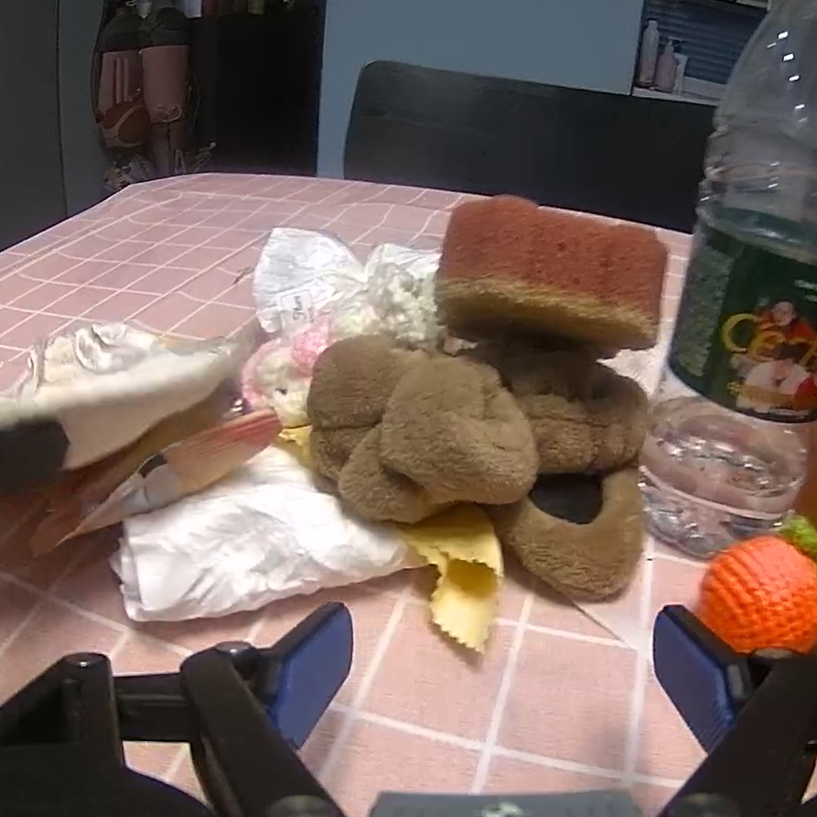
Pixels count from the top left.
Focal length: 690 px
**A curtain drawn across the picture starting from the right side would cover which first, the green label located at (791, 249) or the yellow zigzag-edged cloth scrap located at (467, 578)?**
the green label

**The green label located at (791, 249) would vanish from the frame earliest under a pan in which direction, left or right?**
left

